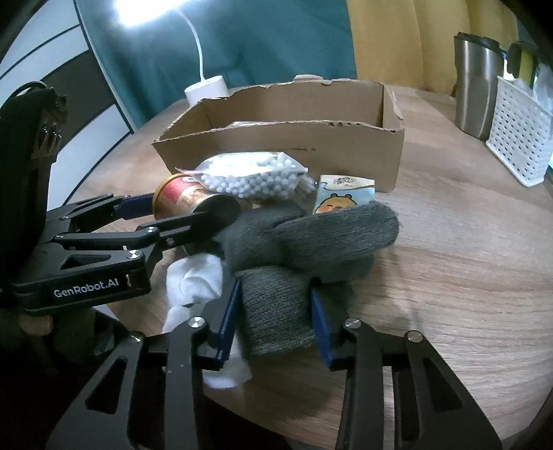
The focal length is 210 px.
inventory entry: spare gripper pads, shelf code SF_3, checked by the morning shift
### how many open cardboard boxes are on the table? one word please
one

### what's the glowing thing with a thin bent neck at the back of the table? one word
lamp

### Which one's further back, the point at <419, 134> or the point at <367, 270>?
The point at <419, 134>

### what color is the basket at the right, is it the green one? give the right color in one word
white

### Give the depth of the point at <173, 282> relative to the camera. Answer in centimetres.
11.9 centimetres

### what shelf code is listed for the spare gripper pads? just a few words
shelf code SF_3

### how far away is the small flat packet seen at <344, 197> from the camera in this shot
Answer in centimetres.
14.6 centimetres

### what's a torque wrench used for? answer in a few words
tightening bolts to a set torque

